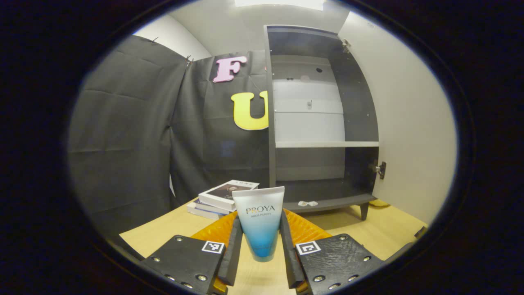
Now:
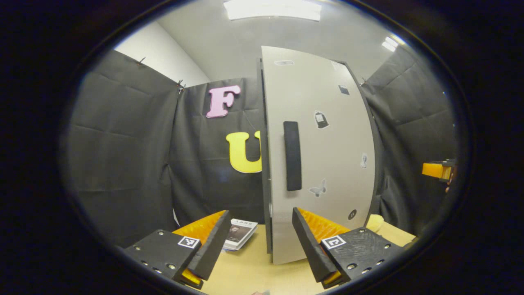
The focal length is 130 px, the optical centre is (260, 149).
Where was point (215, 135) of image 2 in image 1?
[220, 97]
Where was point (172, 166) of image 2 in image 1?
[173, 128]
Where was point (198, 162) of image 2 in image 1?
[201, 122]
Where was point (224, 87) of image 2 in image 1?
[231, 58]
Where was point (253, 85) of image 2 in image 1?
[259, 56]
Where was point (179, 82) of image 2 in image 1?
[187, 57]
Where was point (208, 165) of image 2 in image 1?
[211, 125]
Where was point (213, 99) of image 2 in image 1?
[220, 67]
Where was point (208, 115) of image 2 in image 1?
[214, 80]
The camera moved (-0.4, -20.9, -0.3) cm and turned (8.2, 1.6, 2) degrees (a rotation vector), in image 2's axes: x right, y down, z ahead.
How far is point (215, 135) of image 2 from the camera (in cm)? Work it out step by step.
Same point in image 1: (220, 97)
Lens distortion: too large to triangulate
Depth by eye ≈ 102.0 cm
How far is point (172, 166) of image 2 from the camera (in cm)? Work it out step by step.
Same point in image 1: (173, 128)
Lens distortion: too large to triangulate
Depth by eye ≈ 93.8 cm
